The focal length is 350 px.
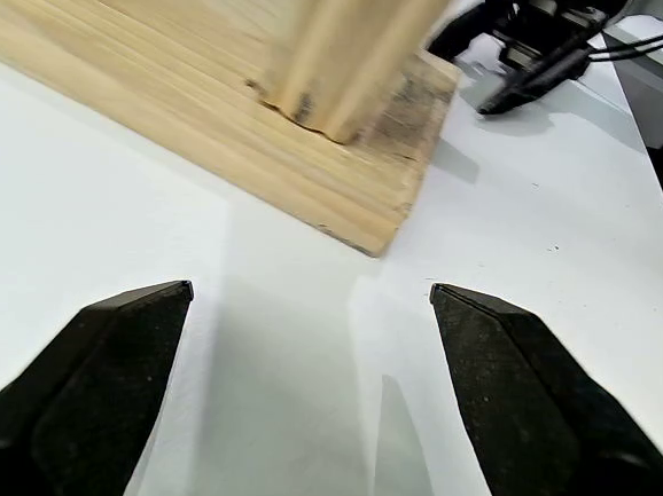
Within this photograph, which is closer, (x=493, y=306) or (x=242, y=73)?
(x=493, y=306)

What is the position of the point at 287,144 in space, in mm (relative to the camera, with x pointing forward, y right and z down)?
(139, -18, -41)

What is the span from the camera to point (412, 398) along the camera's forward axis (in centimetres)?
11.2

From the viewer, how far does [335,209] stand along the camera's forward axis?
0.13m

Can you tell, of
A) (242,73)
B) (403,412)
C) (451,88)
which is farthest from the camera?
(451,88)

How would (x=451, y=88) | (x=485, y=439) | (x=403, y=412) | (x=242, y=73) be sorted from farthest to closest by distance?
(x=451, y=88), (x=242, y=73), (x=403, y=412), (x=485, y=439)

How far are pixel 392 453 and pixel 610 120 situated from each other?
14.21 inches

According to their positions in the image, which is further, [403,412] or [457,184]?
[457,184]

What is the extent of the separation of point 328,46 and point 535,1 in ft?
0.66

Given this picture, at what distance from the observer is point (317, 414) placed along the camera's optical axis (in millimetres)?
98

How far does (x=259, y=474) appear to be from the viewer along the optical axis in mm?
85

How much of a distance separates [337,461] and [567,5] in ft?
0.98

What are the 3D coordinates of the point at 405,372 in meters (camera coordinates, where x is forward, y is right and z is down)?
(0.116, 0.025, 0.042)

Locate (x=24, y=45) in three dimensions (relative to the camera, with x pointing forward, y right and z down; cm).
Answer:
(13.0, -11.6, -7.7)

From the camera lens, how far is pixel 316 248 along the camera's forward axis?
135 millimetres

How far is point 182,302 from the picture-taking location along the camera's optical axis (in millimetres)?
87

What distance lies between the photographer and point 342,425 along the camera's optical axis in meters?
0.10

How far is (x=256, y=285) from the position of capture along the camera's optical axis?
116 millimetres

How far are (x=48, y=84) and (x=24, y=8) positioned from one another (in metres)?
0.03

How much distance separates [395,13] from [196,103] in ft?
0.26

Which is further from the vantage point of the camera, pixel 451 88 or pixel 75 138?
pixel 451 88

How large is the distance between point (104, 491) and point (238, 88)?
0.14 metres

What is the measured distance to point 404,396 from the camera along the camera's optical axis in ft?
0.36
